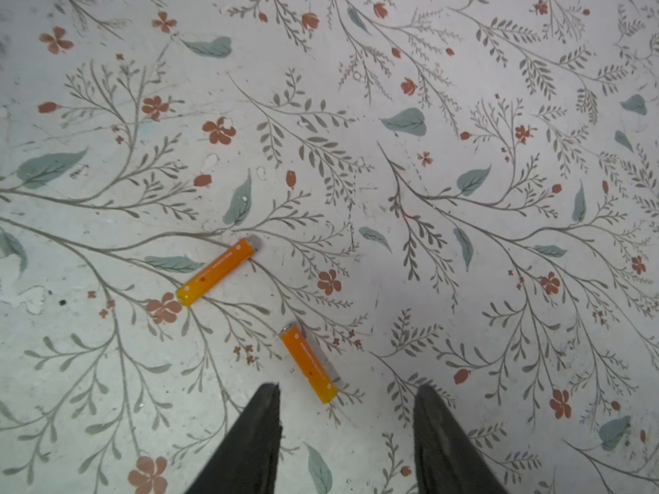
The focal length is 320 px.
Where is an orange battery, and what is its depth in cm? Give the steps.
Position in the image: (297, 344)
Edge pixels: (286, 326), (331, 399)
Apparent span = √((331 − 286)² + (399 − 326)²) = 86 px
Physical span ≈ 4.4 cm
Distance = focal length × physical span / apparent span = 320 × 4.4 / 86 = 16.4 cm
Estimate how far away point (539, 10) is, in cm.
27.3
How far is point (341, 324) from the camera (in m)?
0.19
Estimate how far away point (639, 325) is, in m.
0.25
